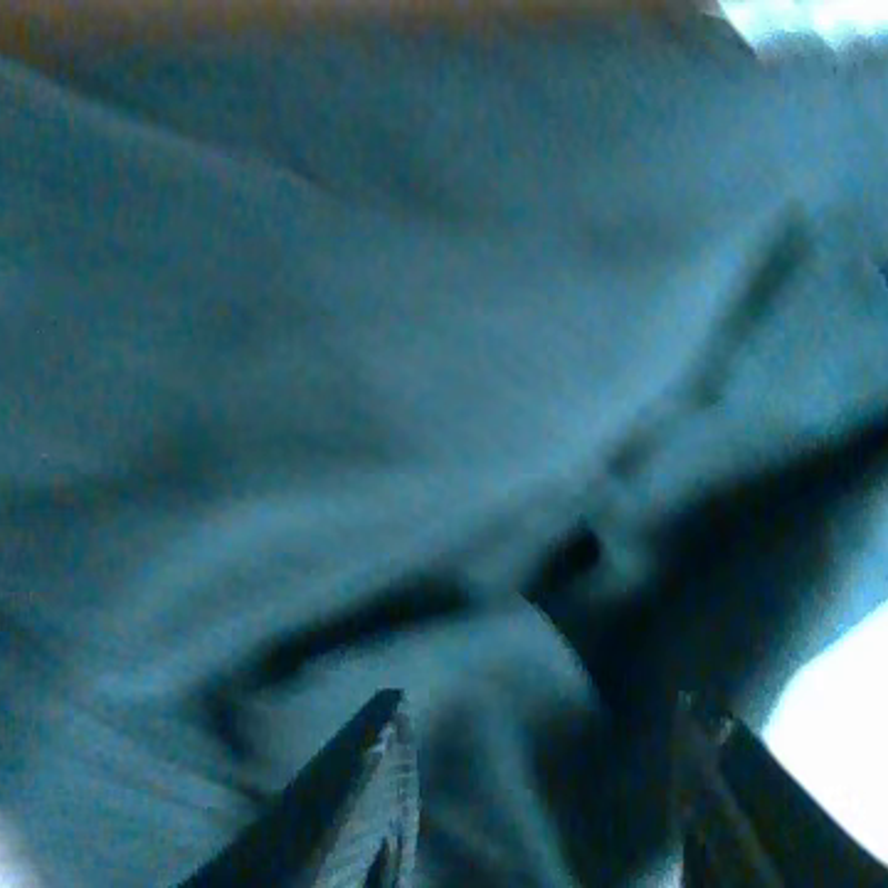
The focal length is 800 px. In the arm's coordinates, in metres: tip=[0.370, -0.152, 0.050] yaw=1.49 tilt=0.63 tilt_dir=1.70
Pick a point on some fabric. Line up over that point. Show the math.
Fabric: pixel (467, 368)
Going straight down, the gripper lands at: (343, 535)
Offset right in the image ≈ 0.025 m
Offset up in the image ≈ 0.027 m
Image right, in the arm's axes = (cos(yaw), sin(yaw)) = (cos(1.49), sin(1.49)) = (0.081, 0.997)
Image up, in the arm's axes = (-sin(yaw), cos(yaw)) = (-0.997, 0.081)
Move = offset right × image right + offset up × image up = 0.025 × (0.081, 0.997) + 0.027 × (-0.997, 0.081) = (-0.025, 0.027) m
Goal = tip + move = (0.370, -0.152) + (-0.025, 0.027) = (0.345, -0.125) m
Length of the move = √((-0.025)² + 0.027²) = 0.037 m
Already lined up (within 0.02 m)? 0.037 ≥ 0.02, so no
